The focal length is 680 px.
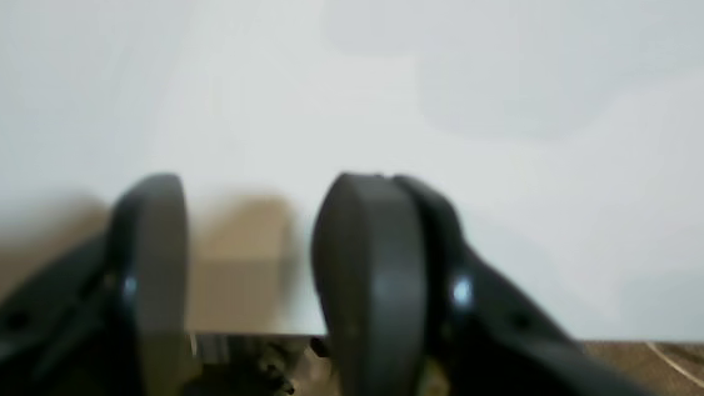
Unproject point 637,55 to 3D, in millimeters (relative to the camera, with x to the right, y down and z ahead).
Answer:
(54, -27, 140)

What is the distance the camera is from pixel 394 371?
0.09 m

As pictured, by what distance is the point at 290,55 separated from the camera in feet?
0.53

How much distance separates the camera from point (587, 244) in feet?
0.49

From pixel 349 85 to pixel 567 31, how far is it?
0.05 metres

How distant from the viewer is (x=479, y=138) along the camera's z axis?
152mm

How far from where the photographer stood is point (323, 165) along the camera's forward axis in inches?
6.45

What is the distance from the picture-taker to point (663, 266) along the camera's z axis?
0.15 metres

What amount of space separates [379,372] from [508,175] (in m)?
0.07

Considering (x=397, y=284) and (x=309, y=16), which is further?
(x=309, y=16)

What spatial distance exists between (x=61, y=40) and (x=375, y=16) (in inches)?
3.43

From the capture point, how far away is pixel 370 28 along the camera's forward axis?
0.507 ft

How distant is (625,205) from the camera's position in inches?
5.74

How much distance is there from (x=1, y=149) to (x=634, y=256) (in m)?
0.17

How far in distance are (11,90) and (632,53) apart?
0.16m

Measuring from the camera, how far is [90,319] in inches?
3.29

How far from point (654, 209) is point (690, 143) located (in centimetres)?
1.4

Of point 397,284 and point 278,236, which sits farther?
point 278,236

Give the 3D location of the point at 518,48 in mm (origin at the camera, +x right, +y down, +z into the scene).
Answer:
(33, -30, 146)

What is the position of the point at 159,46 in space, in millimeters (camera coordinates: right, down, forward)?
(-49, -38, 172)
